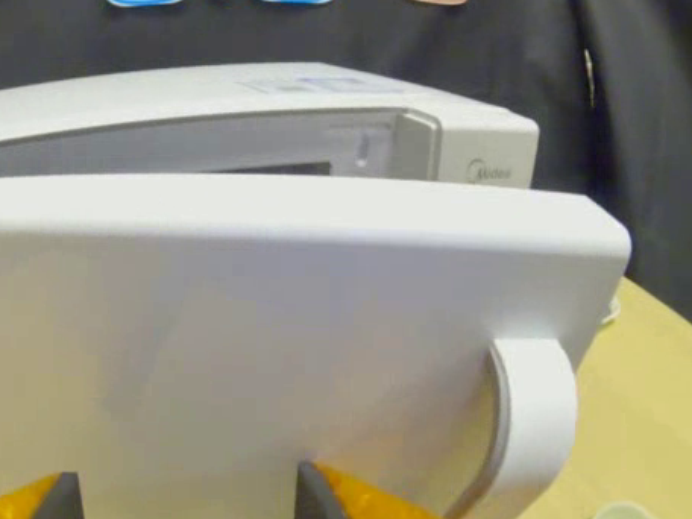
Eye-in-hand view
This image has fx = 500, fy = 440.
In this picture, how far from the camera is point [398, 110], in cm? 22.5 cm
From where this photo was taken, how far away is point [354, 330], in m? 0.123 m
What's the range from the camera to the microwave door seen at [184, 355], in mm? 122 mm
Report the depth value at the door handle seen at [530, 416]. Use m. 0.121 m
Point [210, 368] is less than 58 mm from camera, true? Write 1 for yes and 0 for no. 0
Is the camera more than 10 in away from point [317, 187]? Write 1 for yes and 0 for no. 0
